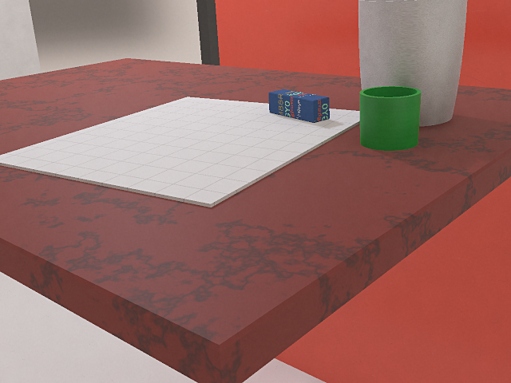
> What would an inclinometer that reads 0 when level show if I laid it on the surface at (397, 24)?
approx. 89 degrees
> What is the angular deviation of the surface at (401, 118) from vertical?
approx. 1 degree
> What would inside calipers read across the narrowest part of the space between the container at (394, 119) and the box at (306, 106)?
approx. 69 mm
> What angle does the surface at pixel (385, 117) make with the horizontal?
approx. 89 degrees
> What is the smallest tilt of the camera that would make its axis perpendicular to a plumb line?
approx. 20 degrees
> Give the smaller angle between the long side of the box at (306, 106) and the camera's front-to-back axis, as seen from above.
approx. 36 degrees
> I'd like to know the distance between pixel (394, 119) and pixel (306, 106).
approx. 125 mm
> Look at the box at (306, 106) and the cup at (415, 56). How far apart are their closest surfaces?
approx. 33 mm
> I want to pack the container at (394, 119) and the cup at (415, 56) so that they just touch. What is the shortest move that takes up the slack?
approx. 16 mm
